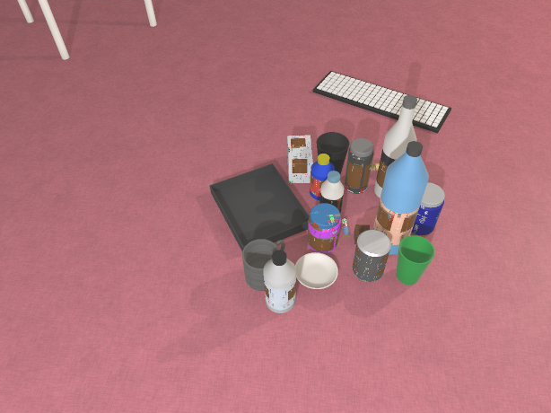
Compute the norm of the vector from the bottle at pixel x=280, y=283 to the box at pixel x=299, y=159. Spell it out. forty-two centimetres
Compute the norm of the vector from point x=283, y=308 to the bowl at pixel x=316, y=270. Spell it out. fourteen centimetres
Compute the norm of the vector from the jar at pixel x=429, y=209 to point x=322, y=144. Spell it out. thirty-five centimetres
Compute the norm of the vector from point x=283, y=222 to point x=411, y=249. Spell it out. thirty-three centimetres
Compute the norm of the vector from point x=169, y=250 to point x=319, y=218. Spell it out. thirty-nine centimetres
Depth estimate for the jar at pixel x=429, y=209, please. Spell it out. one hundred eight centimetres
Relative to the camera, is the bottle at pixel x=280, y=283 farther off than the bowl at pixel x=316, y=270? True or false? false
